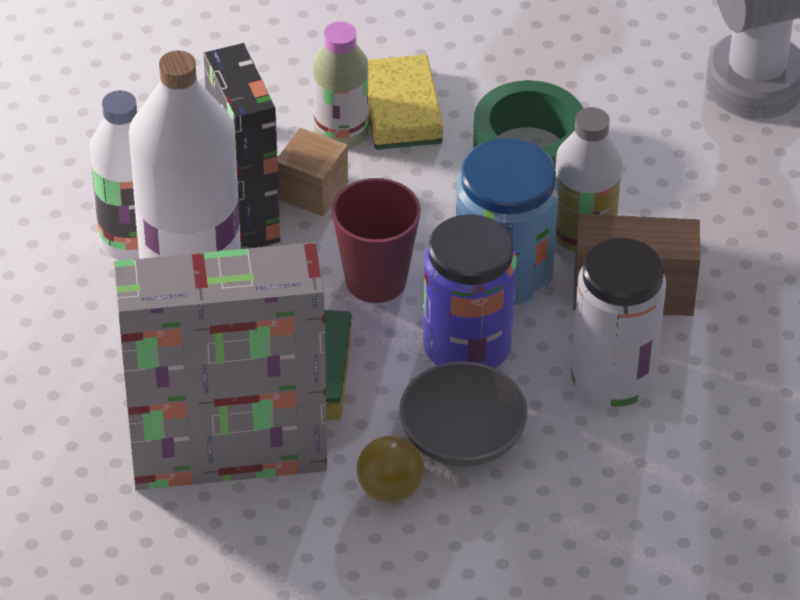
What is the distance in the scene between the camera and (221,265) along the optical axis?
7.686 ft

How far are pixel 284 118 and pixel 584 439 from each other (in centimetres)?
47.5

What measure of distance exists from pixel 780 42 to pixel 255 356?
26.17 inches

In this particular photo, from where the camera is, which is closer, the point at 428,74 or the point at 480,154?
the point at 480,154

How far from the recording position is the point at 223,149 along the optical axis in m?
2.418

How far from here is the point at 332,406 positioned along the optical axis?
8.247ft

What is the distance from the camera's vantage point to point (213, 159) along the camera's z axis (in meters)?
2.413

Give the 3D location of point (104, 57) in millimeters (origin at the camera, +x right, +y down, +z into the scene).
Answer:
(-286, -235, 2834)

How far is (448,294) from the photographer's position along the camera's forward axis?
248.7 centimetres

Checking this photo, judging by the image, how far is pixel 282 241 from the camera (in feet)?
8.765

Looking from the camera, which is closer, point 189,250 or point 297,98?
point 189,250

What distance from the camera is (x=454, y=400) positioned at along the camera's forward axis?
253.6cm

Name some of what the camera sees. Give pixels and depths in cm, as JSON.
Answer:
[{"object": "sponge", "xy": [403, 103], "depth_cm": 275.8}, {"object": "cup", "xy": [376, 236], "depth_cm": 263.7}]

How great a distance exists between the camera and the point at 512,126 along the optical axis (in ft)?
9.084

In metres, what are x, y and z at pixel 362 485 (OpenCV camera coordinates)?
(-0.031, 0.155, 2.447)

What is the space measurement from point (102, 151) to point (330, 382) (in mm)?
288

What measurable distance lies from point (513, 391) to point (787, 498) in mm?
250
